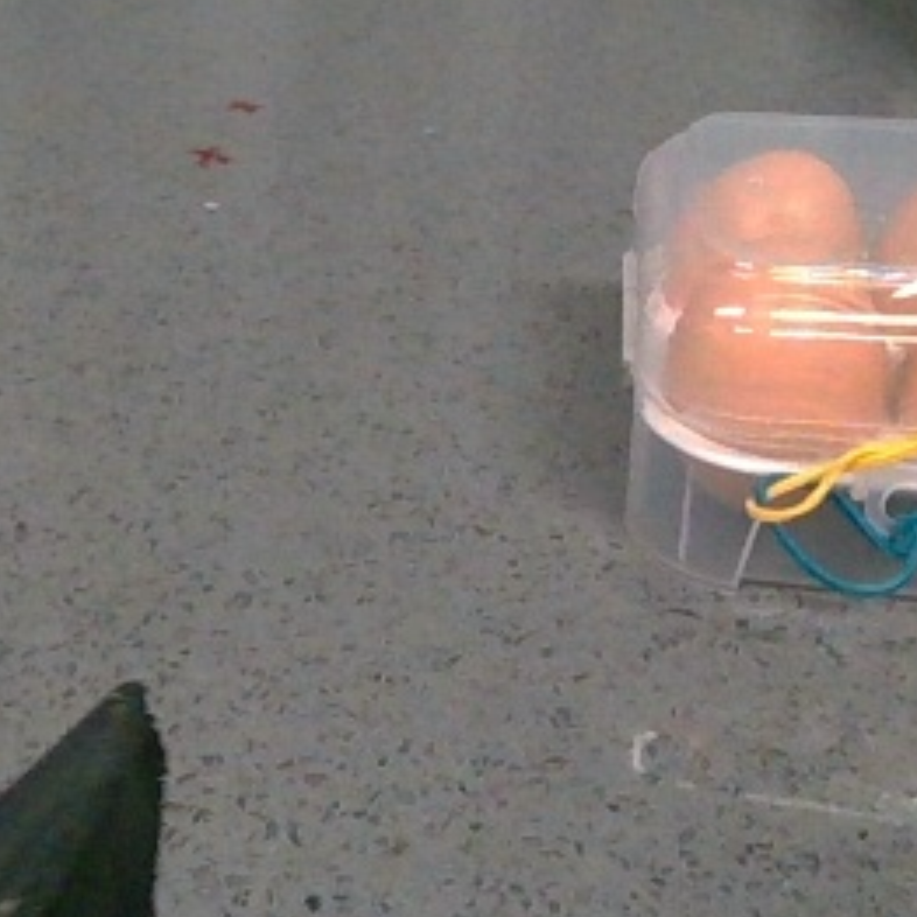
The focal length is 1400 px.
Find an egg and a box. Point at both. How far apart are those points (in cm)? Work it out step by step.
Egg: pixel (775, 369), depth ≈ 24.9 cm
Box: pixel (908, 348), depth ≈ 24.9 cm
Offset across the image ≈ 2.4 cm
Depth offset = 24.9 - 24.9 = 0.0 cm
Distance = √(offset across the image² + depth offset²) = √(2.4² + 0.0²) = 2.4 cm
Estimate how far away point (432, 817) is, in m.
0.217
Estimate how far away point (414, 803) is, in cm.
21.9
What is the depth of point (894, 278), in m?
0.254
